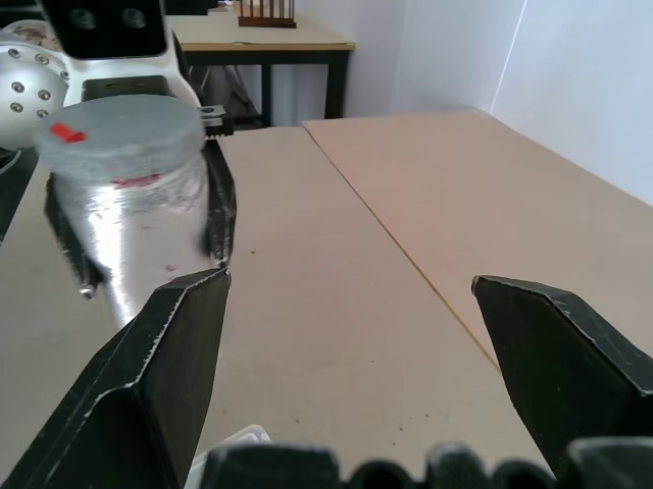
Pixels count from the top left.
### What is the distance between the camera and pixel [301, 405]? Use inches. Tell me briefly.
In camera coordinates, pixel [301, 405] has a depth of 11.0 inches.

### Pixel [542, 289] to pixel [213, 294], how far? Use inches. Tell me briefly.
Measured point to point, pixel [542, 289] and pixel [213, 294] are 2.7 inches apart.

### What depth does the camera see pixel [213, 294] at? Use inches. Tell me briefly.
Seen from the camera, pixel [213, 294] lies at a depth of 3.5 inches.

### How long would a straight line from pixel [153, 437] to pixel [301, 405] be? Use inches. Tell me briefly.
The straight-line distance between pixel [153, 437] and pixel [301, 405] is 9.2 inches.

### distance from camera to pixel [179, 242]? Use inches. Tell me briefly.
The camera sees pixel [179, 242] at a depth of 5.8 inches.

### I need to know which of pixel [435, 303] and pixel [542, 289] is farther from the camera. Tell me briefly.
Of the two, pixel [435, 303] and pixel [542, 289], the farther is pixel [435, 303].

